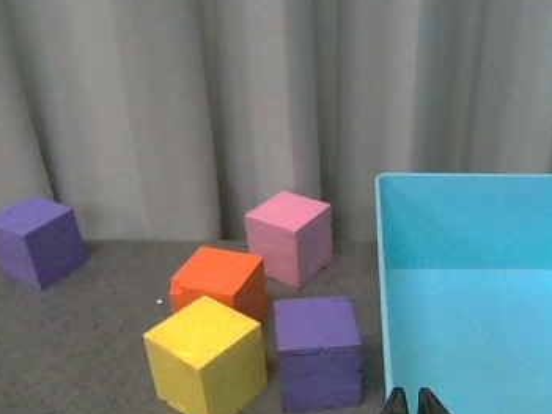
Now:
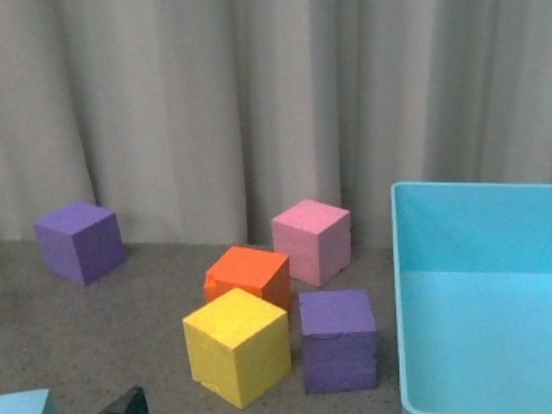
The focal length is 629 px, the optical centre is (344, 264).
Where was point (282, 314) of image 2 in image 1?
[255, 326]
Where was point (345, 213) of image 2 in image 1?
[325, 206]
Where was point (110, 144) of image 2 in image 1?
[67, 133]
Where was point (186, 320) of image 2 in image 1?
[147, 335]
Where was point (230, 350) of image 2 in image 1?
[196, 370]
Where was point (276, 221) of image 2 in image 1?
[250, 216]
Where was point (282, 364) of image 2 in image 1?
[256, 380]
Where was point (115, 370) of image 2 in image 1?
[72, 388]
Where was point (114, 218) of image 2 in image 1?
[71, 215]
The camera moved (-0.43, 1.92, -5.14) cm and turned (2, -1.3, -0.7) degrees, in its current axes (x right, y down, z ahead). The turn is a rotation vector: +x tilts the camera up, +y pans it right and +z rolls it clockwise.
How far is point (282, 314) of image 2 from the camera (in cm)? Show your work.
Same point in image 1: (255, 326)
Lens distortion: small
With the camera's turn undone = (255, 326) rotated by (-2, 1.3, 0.7) degrees = (268, 347)
Parallax in y = 347 - 314 = 33 px
Pixels from centre = 347 - 264 = 83 px
Depth = (focal length · move down - pixels from centre · move ahead) / parallax = (629 · 1.92 - 83 · (-5.14)) / 33 = (1207.68 - (-426.62)) / 33 = 1634.3 / 33 = 49.5 cm
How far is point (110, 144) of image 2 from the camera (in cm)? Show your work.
Same point in image 1: (67, 133)
Lens distortion: small
With the camera's turn undone = (67, 133) rotated by (-2, 1.3, 0.7) degrees = (87, 154)
Parallax in x = 87 - 110 = -23 px
Pixels from centre = 87 - 344 = -257 px
Depth = (focal length · move right - pixels from centre · move ahead) / parallax = (629 · (-0.43) - (-257) · (-5.14)) / (-23) = (-270.47 - 1320.98) / (-23) = -1591.45 / (-23) = 69.2 cm
